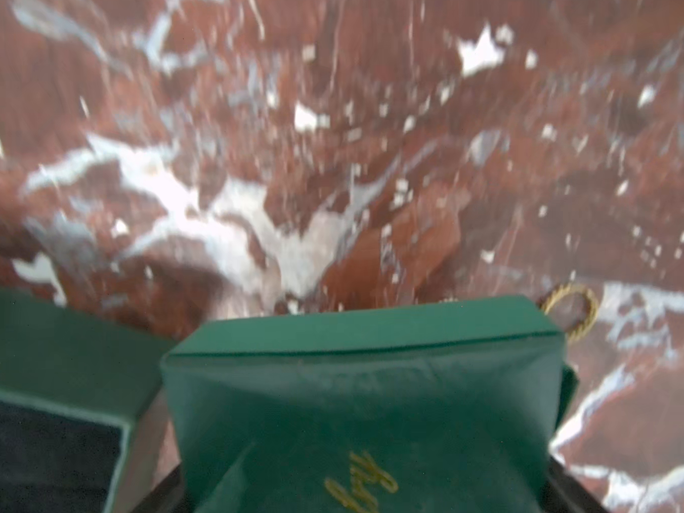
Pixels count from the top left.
Query: What is the depth value of the lid located at 366,399, in meters? Format: JSON
Result: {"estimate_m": 0.072}
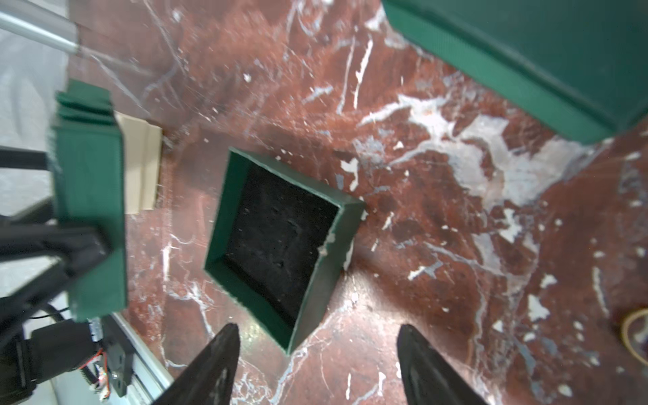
Query: What is the depth value of the lift-off lid box located at 281,241, in meters? Format: JSON
Result: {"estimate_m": 0.140}
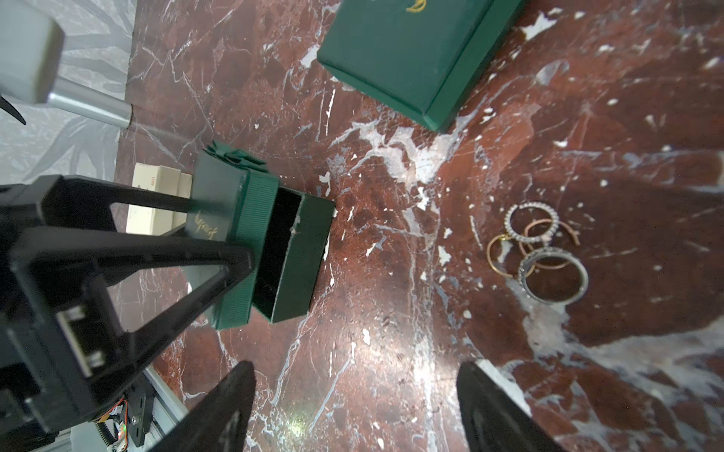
Query: What is the depth value of the cream block located at 153,220, in meters? Format: JSON
Result: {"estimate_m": 0.285}
